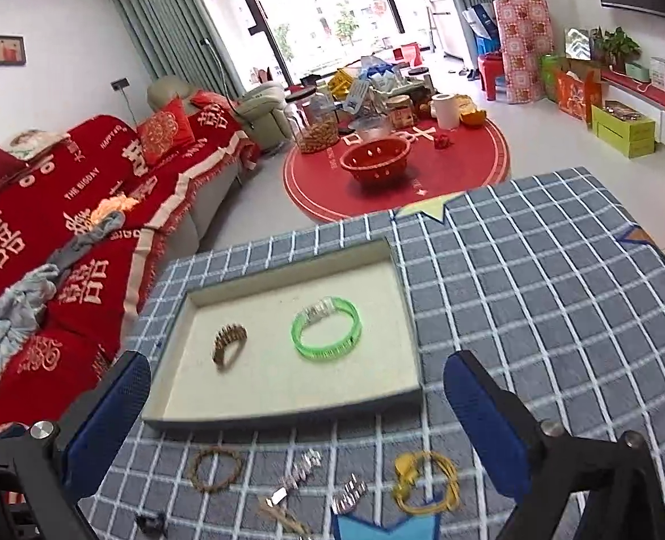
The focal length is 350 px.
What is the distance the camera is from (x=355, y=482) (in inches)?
9.55

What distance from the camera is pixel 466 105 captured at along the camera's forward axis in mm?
985

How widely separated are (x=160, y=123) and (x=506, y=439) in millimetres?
2370

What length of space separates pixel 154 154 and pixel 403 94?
160.9 cm

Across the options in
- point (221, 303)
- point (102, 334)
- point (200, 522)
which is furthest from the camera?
point (102, 334)

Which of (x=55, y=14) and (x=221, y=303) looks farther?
(x=55, y=14)

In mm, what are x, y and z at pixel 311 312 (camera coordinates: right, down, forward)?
(-23, 48, 390)

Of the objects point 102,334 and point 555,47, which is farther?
point 555,47

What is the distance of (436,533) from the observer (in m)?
0.191

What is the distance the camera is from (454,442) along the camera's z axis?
24.3cm

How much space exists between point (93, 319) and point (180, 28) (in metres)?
3.027

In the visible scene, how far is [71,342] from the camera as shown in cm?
77.5

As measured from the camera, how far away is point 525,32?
5.540 ft

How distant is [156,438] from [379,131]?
1007mm

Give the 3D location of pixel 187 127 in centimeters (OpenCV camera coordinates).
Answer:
(-90.8, -90.9, 195.0)

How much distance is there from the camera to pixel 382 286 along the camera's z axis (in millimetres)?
403

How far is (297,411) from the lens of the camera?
0.894 ft

